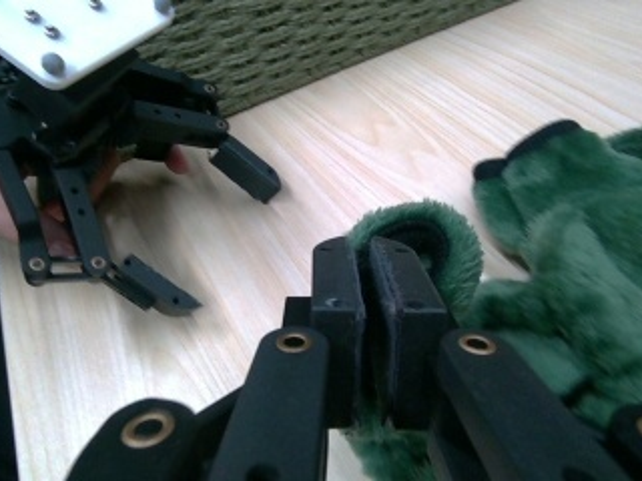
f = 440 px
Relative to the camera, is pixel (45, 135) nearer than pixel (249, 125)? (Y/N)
Y.
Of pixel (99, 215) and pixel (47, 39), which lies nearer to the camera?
Pixel (47, 39).
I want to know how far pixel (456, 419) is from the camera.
0.064 m.
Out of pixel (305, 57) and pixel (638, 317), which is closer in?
Pixel (638, 317).
